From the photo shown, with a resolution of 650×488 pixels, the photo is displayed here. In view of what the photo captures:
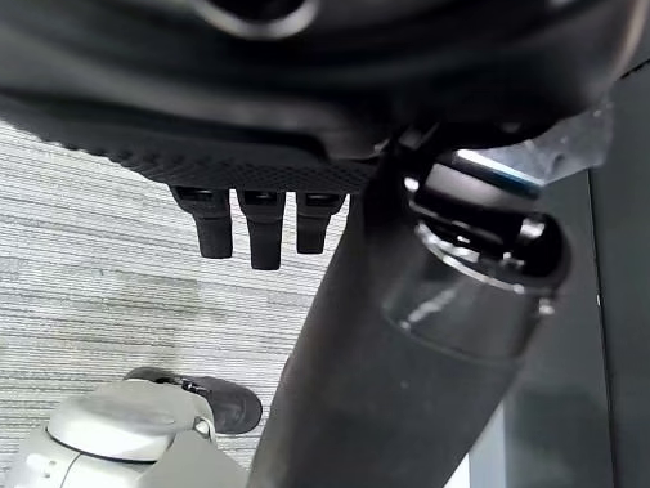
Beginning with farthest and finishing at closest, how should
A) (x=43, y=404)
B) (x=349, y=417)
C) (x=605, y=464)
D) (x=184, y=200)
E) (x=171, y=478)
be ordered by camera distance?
1. (x=605, y=464)
2. (x=43, y=404)
3. (x=171, y=478)
4. (x=184, y=200)
5. (x=349, y=417)

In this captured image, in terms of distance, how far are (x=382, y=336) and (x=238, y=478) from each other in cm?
16.0

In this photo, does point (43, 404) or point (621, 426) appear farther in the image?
point (621, 426)

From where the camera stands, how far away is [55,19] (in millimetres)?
46

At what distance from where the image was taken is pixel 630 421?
1.966ft

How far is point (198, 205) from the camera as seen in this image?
12.4 cm

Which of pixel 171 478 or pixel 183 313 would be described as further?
pixel 183 313

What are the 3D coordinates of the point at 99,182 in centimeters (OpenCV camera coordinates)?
(-33.5, -9.1, 57.7)

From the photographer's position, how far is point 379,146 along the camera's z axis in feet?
0.222

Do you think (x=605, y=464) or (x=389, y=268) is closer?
(x=389, y=268)

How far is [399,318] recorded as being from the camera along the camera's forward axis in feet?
0.217

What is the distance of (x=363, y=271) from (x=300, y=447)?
4.4 cm

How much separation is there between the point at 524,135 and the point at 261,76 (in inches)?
1.75

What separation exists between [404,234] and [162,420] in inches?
9.64

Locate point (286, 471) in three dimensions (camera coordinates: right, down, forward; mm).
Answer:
(-9, 52, 87)

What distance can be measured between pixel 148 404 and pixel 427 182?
0.874ft

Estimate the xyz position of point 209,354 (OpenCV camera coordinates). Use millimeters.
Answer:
(-176, 168, 579)

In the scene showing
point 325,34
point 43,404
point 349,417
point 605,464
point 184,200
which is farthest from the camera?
point 605,464

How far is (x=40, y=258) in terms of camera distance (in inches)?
21.03

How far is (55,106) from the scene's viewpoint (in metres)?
0.055

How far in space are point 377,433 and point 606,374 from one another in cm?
73.5

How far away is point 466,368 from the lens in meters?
0.066

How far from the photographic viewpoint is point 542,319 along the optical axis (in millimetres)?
65
